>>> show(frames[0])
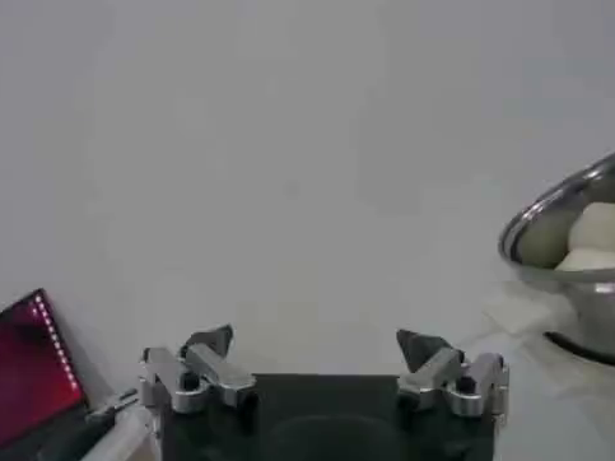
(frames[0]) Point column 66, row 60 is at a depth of 76.4cm.
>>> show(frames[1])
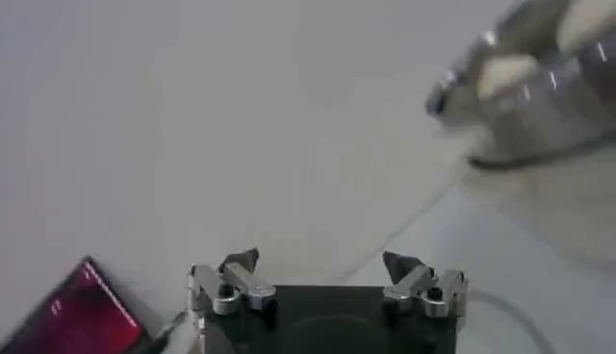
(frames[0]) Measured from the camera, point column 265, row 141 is 71.9cm away.
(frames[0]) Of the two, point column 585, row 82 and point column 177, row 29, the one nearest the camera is point column 585, row 82.
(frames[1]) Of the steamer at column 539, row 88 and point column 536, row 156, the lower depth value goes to the steamer at column 539, row 88.
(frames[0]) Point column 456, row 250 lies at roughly 68.9cm from the camera.
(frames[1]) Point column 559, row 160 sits 24.2cm from the camera.
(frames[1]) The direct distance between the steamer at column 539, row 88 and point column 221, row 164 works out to 61.0cm.
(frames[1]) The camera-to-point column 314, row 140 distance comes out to 68.3cm.
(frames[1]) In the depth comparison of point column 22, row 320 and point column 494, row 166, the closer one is point column 494, row 166.
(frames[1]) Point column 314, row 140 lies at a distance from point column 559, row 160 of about 47.9cm.
